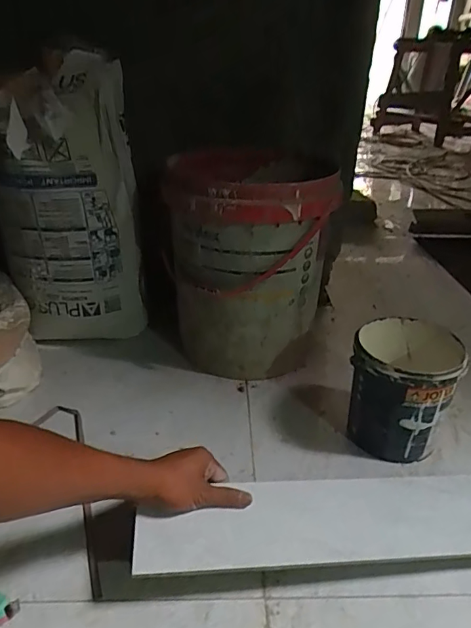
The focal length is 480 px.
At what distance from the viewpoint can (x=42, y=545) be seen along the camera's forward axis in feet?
1.93

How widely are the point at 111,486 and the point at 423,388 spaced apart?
0.42 meters

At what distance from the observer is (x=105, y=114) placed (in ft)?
2.81

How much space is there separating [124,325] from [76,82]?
1.487ft

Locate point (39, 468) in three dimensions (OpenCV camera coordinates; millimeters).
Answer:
(-157, 124, 383)

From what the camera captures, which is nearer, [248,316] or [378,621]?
[378,621]

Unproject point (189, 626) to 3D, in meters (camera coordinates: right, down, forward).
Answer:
(-0.049, 0.335, 0.514)

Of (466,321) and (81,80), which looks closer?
(81,80)

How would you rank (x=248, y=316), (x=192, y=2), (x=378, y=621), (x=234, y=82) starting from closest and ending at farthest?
(x=378, y=621) < (x=192, y=2) < (x=248, y=316) < (x=234, y=82)

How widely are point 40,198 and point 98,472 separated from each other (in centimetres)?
57.1

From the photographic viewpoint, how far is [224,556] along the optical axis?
51.1cm

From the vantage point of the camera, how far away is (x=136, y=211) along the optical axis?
980 millimetres

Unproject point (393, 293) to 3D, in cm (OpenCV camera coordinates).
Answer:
(38.4, -5.0, 116.0)

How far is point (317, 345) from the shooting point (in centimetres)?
103.0

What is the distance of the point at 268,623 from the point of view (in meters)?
0.52

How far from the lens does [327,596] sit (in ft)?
1.79

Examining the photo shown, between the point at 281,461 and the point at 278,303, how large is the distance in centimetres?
26.0

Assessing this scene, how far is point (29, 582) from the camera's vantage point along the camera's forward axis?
544 millimetres

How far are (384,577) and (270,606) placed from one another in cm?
14.1

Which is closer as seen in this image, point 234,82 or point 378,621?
point 378,621

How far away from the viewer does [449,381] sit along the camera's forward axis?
65.1 centimetres

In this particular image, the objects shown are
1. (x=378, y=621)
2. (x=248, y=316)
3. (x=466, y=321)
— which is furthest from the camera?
(x=466, y=321)

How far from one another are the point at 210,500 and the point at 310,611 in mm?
161
